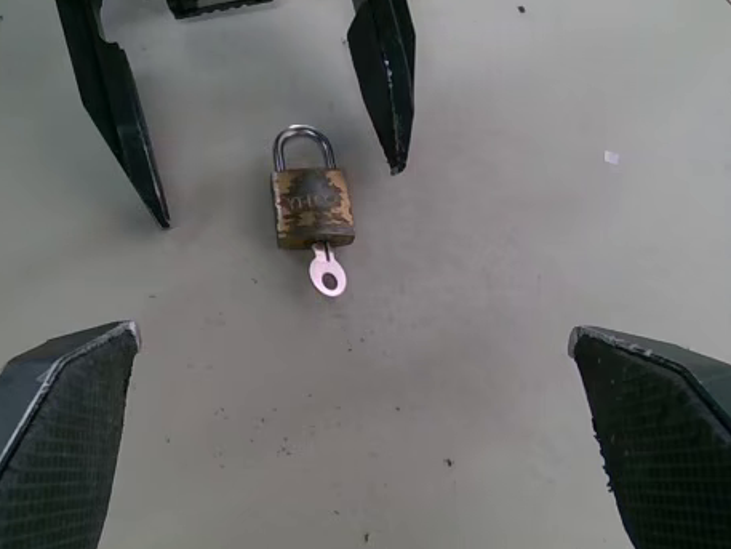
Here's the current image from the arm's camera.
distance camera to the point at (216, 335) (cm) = 18
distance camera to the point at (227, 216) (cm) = 19
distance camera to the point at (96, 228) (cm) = 18
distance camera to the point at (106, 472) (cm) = 8
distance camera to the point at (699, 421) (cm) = 7
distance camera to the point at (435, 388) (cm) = 18
